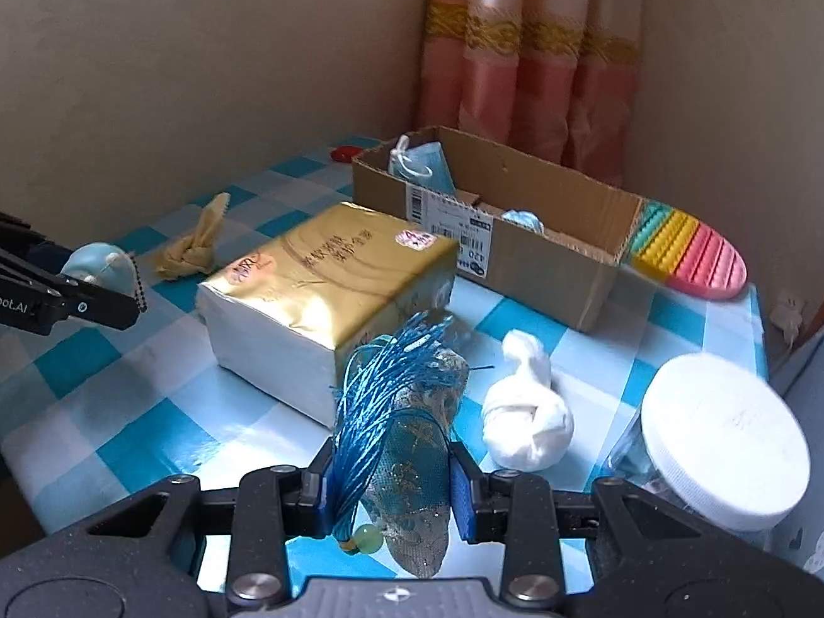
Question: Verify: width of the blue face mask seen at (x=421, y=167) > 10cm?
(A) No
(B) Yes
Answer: (A) No

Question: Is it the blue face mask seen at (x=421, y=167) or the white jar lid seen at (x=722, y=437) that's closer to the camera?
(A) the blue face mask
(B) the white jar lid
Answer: (B) the white jar lid

